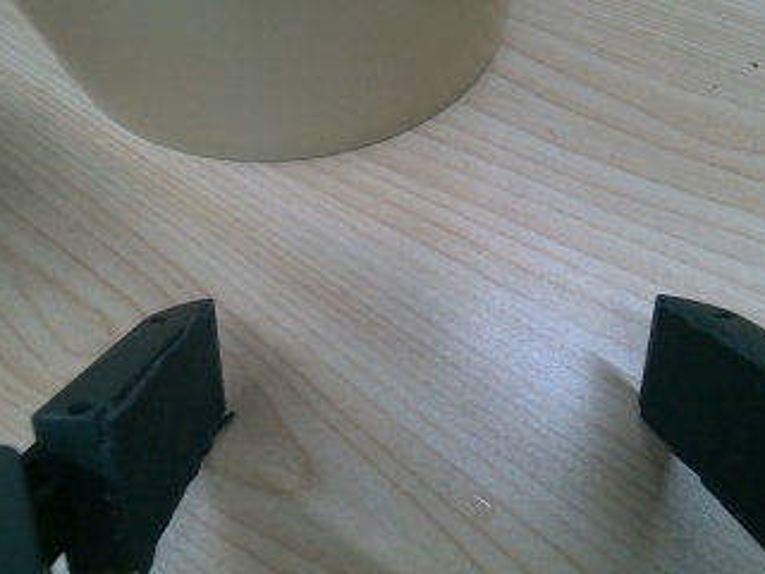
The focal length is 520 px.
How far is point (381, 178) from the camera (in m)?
0.129
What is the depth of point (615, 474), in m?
0.095
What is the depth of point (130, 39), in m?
0.102
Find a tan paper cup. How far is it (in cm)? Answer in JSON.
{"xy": [233, 77], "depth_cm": 10.7}
